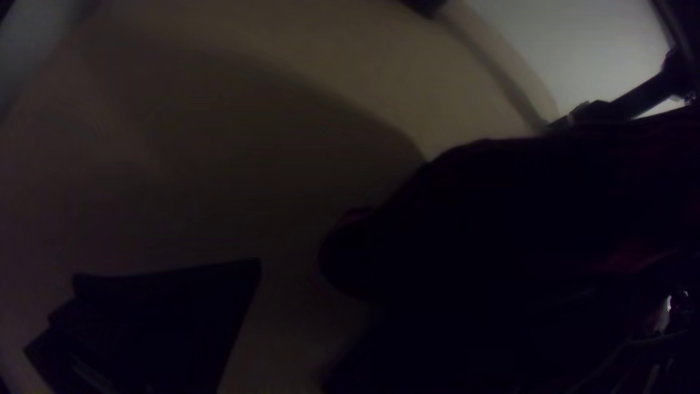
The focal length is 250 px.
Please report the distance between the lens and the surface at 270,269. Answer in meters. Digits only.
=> 0.140
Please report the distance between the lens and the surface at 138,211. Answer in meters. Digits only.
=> 0.120
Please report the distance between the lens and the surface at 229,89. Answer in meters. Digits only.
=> 0.157
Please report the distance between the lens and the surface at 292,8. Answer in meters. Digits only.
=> 0.197
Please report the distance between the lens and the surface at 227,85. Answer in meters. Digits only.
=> 0.157
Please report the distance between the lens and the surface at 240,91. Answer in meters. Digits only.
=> 0.159
